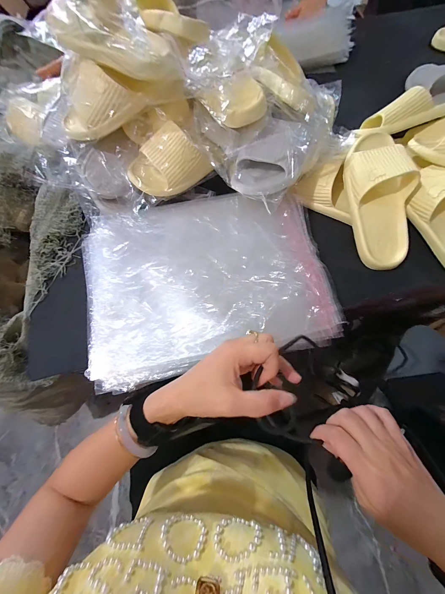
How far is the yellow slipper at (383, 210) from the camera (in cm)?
44.4
